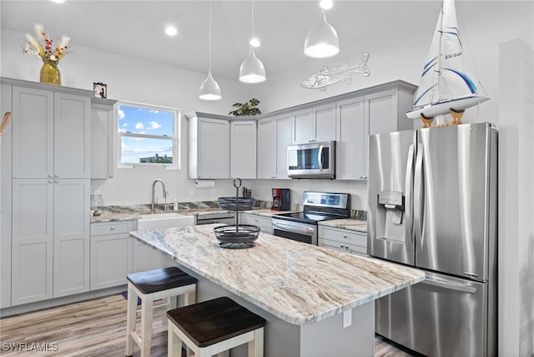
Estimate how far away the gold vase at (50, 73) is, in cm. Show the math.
Edges: (50, 59), (50, 84)
True size: about 27.3 cm
Size in the image = 84 - 59 = 25 px
Focal length: about 320 px
Distance from the camera = focal length * true size / size in the image = 320 * 27.3 / 25 = 349.4 cm
